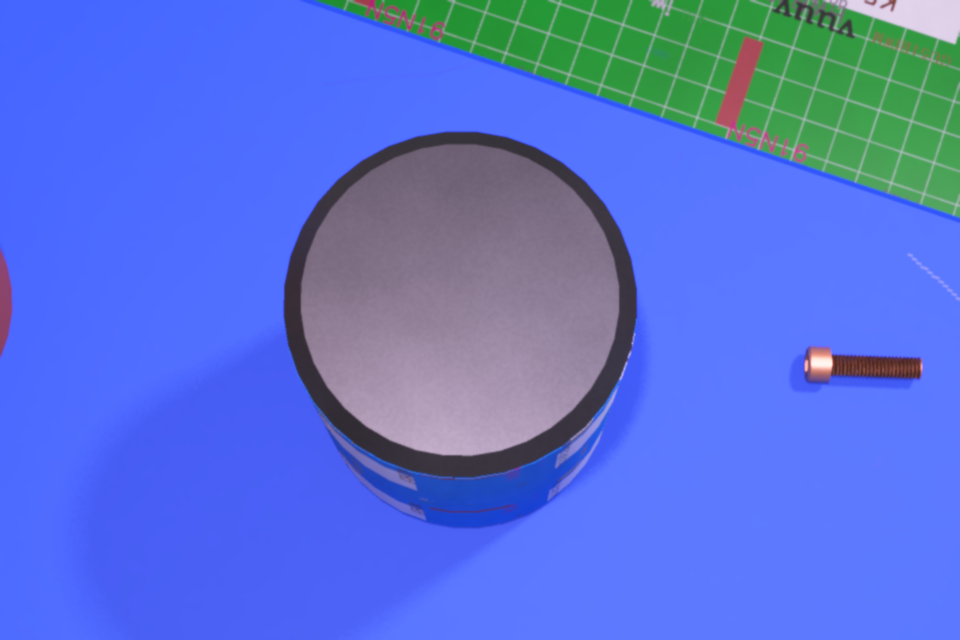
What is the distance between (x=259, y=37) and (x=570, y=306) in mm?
166

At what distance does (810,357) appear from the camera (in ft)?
1.743

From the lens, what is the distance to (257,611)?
52.8cm

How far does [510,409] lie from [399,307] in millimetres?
31

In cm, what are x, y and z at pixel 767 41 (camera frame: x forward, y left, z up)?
(134.5, -18.5, 17.9)

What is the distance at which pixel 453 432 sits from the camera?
0.426m

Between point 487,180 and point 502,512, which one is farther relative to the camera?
point 502,512

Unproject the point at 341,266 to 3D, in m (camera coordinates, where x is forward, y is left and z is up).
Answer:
(0.433, 0.029, 0.011)

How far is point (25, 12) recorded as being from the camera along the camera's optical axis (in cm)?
56.0

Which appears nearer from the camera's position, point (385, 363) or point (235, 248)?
point (385, 363)

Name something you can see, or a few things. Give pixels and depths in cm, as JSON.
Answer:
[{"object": "bolt", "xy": [857, 365], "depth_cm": 53.3}]

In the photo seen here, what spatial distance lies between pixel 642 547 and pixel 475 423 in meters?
0.119

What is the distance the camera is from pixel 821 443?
536mm

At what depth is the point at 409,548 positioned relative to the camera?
0.531m

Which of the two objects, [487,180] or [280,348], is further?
[280,348]

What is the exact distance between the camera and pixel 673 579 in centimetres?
52.9

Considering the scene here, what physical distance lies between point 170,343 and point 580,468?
112mm

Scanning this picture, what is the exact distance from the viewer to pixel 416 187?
17.18 inches
